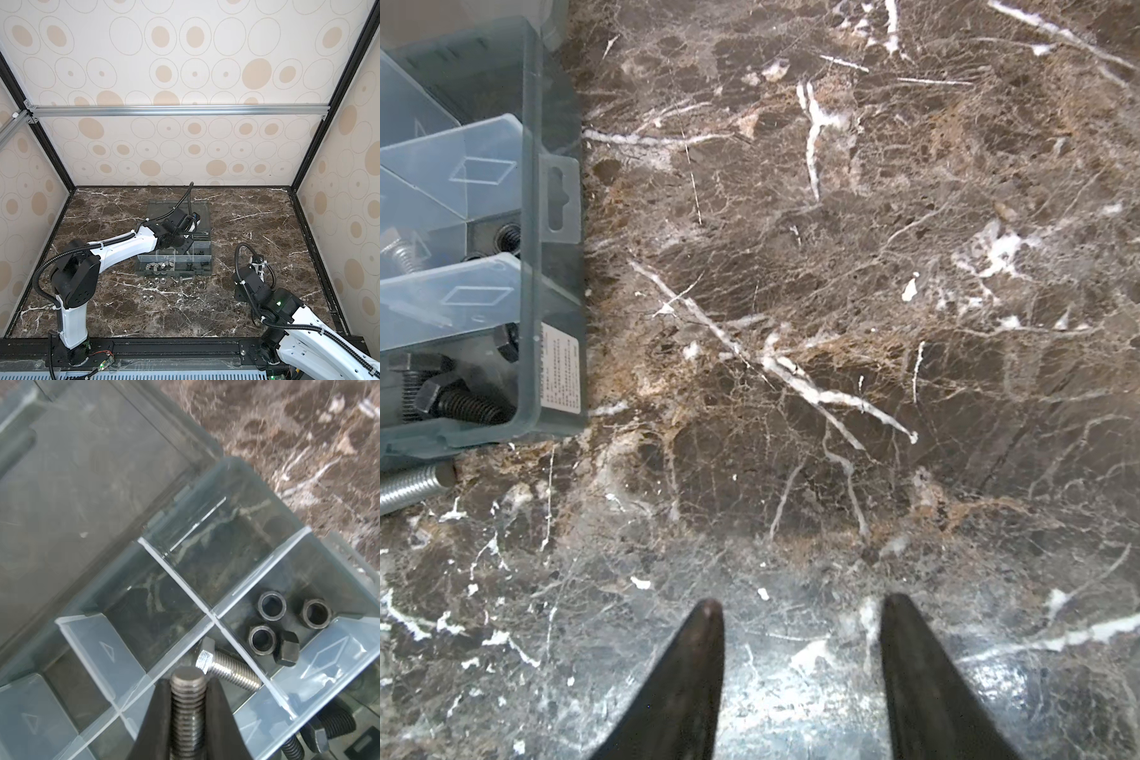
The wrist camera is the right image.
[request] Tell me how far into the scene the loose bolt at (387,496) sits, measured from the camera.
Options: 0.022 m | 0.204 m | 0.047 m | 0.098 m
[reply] 0.204 m
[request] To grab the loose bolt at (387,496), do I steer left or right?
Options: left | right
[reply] left
